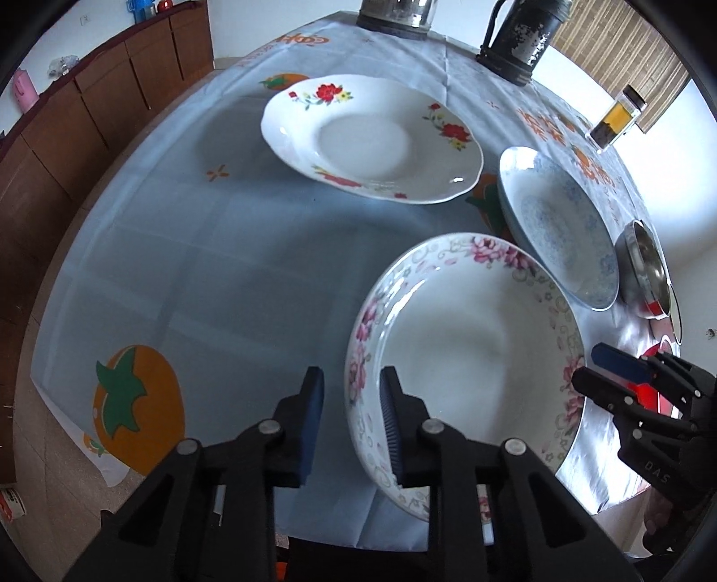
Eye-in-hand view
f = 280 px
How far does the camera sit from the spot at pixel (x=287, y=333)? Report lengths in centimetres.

15.0 cm from the camera.

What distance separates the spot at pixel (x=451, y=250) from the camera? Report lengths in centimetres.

Its depth is about 15.5 cm.

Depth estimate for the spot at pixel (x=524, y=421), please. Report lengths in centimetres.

14.9 cm, roughly.

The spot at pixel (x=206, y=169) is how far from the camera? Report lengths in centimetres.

17.6 cm, roughly.

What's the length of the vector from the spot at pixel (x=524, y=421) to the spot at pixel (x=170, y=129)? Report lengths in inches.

I get 15.6 in.

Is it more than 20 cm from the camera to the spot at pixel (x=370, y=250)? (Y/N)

N

